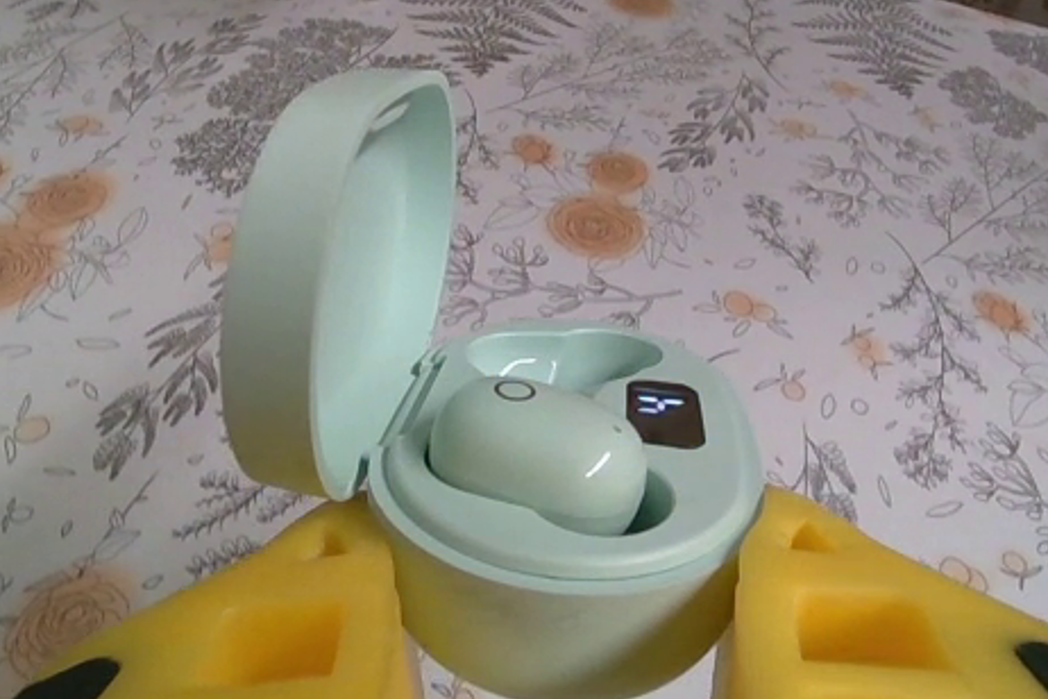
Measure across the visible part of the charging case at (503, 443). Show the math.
Real size ≈ 5.8 cm
Opposite edges: (252, 176), (702, 655)
Apparent size = √((702 − 252)² + (655 − 176)²) = 657 px
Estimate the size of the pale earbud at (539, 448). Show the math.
Real size ≈ 2.0 cm
Opposite edges: (438, 411), (642, 487)
Apparent size = √((642 − 438)² + (487 − 411)²) = 218 px
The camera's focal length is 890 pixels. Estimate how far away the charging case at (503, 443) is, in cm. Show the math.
Depth = focal length × real size ÷ apparent size = 890 × 5.8 ÷ 657 = 7.9 cm
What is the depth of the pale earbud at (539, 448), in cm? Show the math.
Depth = focal length × real size ÷ apparent size = 890 × 2.0 ÷ 218 = 8.2 cm
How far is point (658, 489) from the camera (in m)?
0.086
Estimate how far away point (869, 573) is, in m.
0.073
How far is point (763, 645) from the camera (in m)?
0.064
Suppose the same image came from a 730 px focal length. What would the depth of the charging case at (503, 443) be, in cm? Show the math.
Depth = focal length × real size ÷ apparent size = 730 × 5.8 ÷ 657 = 6.4 cm
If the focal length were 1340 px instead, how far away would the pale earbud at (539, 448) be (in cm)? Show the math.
Depth = focal length × real size ÷ apparent size = 1340 × 2.0 ÷ 218 = 12.3 cm
